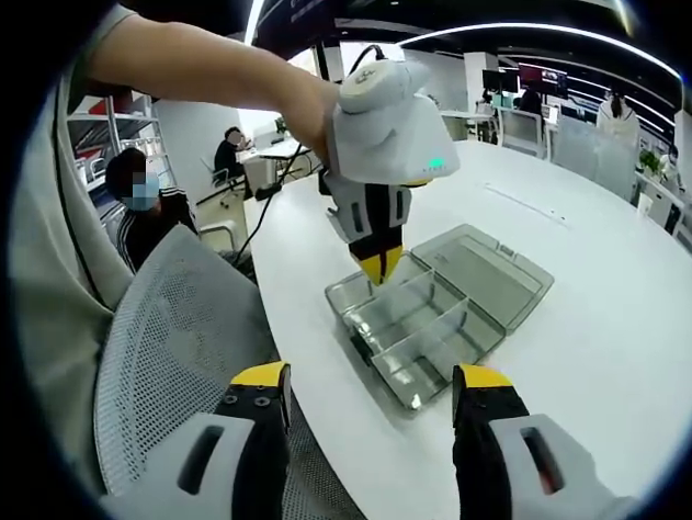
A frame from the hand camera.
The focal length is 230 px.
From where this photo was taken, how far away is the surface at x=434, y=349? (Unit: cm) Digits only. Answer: 22
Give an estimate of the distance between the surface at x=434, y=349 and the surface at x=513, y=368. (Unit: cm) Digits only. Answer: 9
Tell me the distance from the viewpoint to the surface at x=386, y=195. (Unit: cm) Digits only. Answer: 20
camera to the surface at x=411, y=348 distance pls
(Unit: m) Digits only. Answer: 0.20
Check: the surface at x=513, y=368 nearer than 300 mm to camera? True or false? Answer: true
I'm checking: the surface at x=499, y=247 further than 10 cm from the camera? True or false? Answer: true
